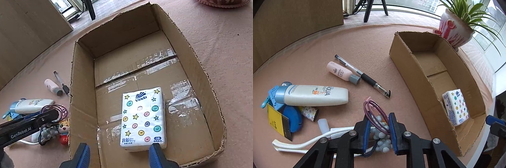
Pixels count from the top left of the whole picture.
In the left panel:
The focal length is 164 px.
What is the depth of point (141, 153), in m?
0.206
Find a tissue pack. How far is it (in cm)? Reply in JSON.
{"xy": [143, 119], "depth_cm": 18.9}
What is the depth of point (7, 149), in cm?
37.7
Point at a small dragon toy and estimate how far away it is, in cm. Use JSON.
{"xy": [64, 131], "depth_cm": 27.7}
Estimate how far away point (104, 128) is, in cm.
24.9
